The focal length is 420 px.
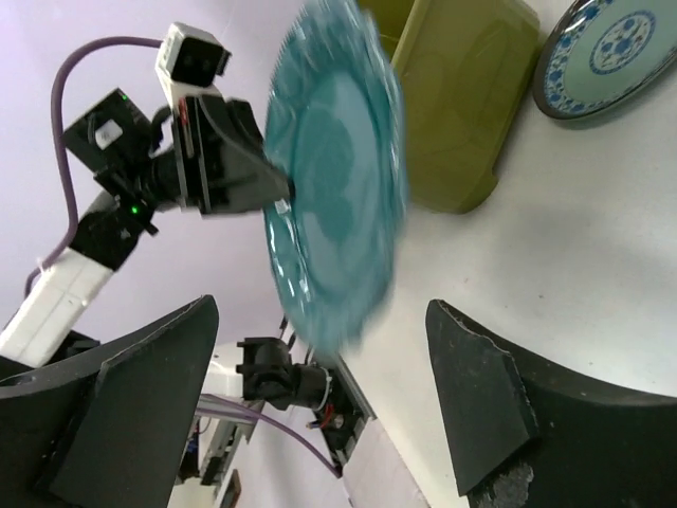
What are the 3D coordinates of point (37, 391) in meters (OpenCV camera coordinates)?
(-0.046, 0.020, 0.063)

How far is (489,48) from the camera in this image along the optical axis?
0.394m

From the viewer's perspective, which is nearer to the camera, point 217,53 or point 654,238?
point 654,238

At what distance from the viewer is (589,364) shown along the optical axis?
29.6cm

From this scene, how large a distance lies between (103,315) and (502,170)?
782 millimetres

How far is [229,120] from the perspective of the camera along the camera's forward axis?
1.083ft

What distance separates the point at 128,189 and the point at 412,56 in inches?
11.38

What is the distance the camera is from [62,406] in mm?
66

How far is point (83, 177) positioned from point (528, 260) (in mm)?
691

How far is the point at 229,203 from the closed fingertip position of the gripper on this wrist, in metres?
0.209

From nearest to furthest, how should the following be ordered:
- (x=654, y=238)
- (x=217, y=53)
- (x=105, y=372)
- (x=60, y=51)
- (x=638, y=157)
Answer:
(x=105, y=372)
(x=654, y=238)
(x=638, y=157)
(x=217, y=53)
(x=60, y=51)

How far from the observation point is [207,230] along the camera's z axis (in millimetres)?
840

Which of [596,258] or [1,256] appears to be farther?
[1,256]

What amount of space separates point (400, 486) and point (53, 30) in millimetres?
846

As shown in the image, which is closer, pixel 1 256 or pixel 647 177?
pixel 647 177

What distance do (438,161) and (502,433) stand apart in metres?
0.364

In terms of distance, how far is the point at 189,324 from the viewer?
0.394 feet

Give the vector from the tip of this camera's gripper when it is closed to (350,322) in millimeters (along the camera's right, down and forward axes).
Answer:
(12, 13, 52)

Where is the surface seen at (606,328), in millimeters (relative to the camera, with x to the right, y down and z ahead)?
(191, 49, 293)

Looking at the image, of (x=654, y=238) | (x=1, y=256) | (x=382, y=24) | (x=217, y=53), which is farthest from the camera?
(x=1, y=256)

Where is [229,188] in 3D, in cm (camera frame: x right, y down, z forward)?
(-8.7, -5.6, 32.7)

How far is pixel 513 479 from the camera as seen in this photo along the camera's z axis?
0.077m

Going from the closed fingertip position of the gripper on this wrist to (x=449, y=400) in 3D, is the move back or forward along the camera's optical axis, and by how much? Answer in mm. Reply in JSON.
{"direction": "back", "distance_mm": 30}

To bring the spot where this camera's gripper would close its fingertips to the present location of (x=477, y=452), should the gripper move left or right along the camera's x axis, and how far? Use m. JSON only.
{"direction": "right", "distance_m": 0.039}

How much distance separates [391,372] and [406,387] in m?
0.040

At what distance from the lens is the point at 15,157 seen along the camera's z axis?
70.4cm

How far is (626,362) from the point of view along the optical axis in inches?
10.78
